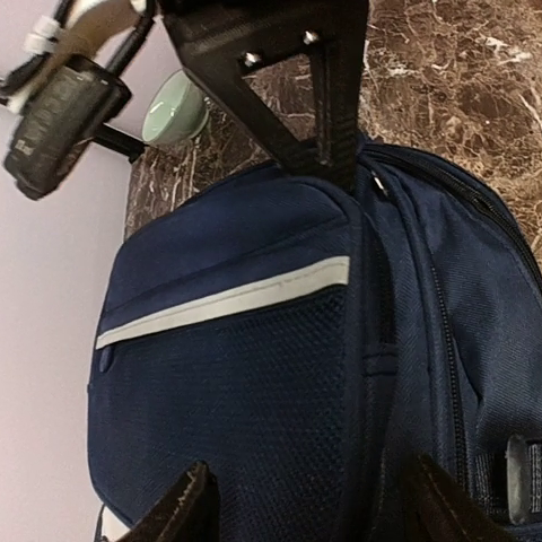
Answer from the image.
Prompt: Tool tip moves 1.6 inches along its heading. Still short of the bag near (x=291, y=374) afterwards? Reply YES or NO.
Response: NO.

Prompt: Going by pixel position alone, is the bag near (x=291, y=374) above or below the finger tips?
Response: Above.

